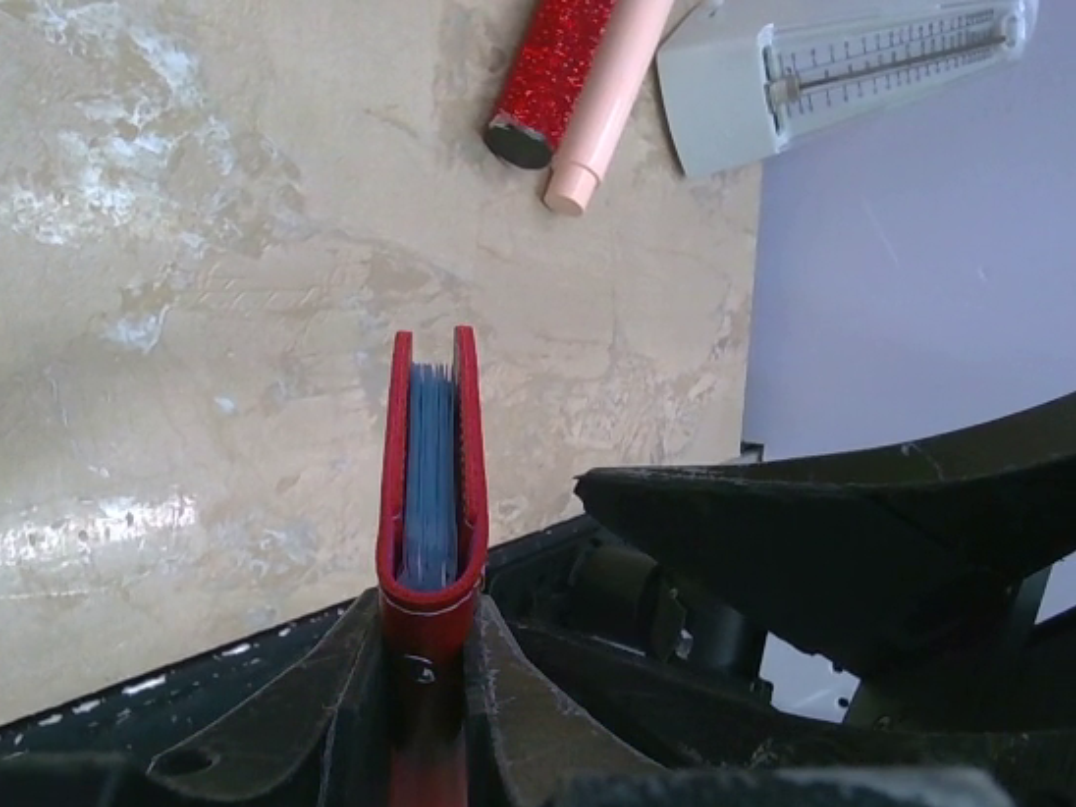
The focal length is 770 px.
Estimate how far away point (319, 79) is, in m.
0.331
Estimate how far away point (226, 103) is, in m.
0.303
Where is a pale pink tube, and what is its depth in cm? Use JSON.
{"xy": [599, 128], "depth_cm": 43.2}
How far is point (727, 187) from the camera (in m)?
0.614
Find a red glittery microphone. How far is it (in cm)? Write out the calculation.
Location: (546, 77)
Edge pixels: (515, 62), (582, 90)
Span in pixels = √((582 - 515)² + (90 - 62)²) = 73 px
Real span ≈ 3.8 cm
Distance from the camera = focal length · real span / span in pixels = 770 · 3.8 / 73 = 40.1 cm
